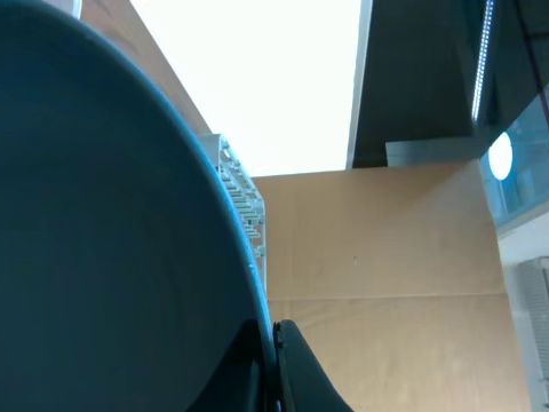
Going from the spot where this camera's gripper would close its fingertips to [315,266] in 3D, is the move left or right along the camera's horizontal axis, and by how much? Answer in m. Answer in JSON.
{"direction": "right", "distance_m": 0.133}

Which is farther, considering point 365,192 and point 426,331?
point 365,192

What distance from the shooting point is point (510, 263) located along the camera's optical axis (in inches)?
131.54

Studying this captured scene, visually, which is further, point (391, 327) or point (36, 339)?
point (391, 327)

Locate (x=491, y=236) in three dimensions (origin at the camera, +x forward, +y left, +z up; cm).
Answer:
(114.4, -66.0, -9.2)

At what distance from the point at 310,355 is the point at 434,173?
126.3 cm

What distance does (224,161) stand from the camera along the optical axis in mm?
769

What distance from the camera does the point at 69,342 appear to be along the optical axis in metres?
0.132

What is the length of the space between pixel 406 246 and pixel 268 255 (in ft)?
1.442

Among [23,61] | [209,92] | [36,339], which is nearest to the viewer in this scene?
[23,61]

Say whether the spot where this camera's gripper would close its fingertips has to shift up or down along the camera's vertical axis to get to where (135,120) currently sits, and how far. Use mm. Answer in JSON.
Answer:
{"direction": "up", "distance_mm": 59}

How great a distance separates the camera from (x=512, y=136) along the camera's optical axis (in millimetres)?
3295

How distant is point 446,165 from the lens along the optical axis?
1220 millimetres

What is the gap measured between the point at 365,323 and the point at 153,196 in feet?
3.686

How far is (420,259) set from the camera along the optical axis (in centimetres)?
115.9

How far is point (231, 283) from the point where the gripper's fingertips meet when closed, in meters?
0.022

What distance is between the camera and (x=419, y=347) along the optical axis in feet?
3.599

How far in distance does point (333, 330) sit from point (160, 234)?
1107 millimetres

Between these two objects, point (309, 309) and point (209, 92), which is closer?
point (209, 92)

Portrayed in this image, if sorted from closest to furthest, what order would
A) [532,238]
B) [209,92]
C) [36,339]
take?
[36,339]
[209,92]
[532,238]

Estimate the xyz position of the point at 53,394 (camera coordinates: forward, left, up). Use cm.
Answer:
(13.4, 8.3, -7.0)

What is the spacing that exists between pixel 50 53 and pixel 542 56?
10.918ft

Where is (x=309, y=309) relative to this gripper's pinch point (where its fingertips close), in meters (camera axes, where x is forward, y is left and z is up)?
(1.072, -0.112, -0.290)

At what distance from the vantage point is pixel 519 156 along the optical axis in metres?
3.174

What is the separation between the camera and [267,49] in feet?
2.263

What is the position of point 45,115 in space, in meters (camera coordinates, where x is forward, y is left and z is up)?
(0.120, 0.076, 0.030)

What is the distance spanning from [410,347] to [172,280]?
1139 mm
